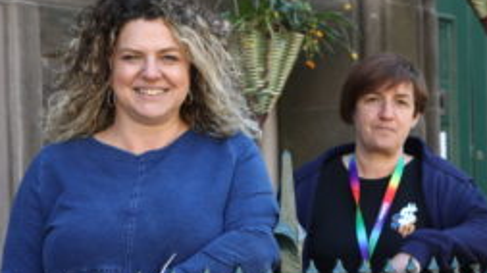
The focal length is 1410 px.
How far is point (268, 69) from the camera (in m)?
5.473
